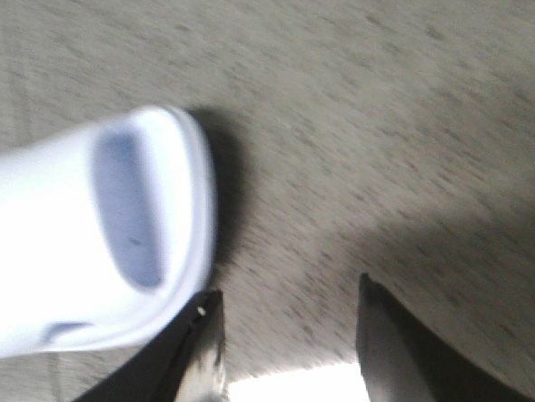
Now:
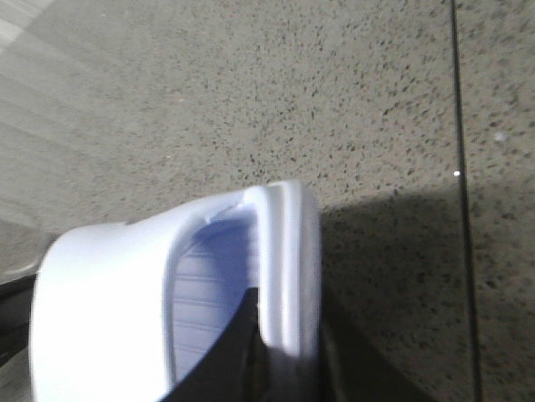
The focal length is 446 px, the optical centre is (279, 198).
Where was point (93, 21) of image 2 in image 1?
out of view
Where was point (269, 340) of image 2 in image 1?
moved
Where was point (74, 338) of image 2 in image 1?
out of view
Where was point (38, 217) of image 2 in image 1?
out of view
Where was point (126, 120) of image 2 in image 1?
out of view
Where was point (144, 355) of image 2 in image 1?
out of view
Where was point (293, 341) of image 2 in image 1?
moved
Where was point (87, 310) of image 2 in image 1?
out of view
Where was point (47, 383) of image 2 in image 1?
out of view
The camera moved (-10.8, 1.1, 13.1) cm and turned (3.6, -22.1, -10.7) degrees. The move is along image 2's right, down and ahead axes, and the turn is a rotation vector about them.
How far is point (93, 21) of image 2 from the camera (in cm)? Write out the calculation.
Same point in image 1: out of view, so can't triangulate
Estimated depth ≈ 54.6 cm
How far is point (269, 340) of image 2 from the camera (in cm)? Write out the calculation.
Same point in image 1: it moved, so can't triangulate
Estimated depth ≈ 8.7 cm
